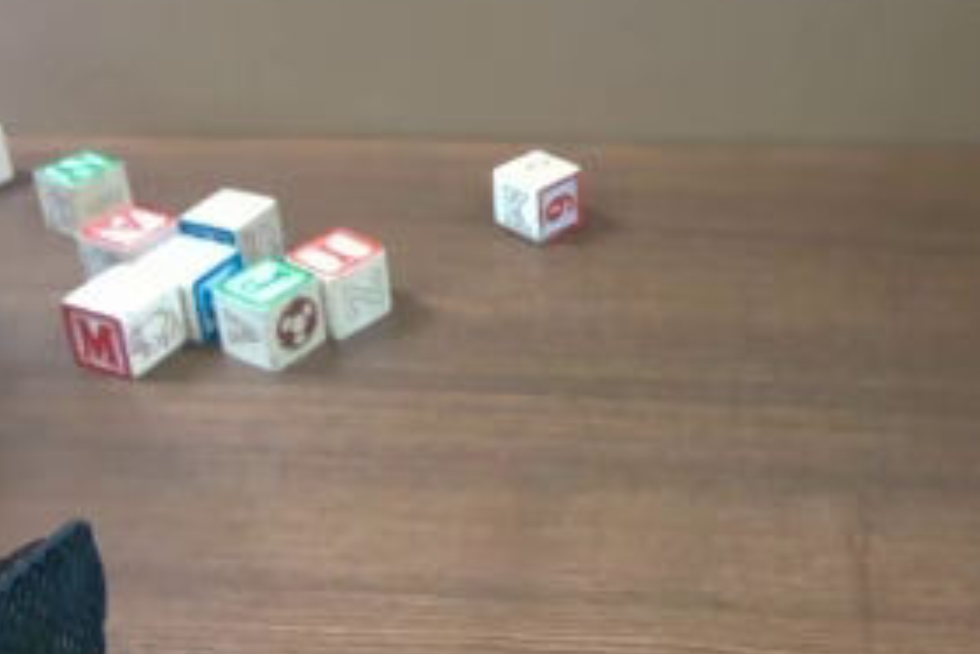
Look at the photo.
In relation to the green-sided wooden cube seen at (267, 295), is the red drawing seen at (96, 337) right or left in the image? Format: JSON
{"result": "left"}
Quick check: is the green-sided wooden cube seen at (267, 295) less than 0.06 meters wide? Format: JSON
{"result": true}
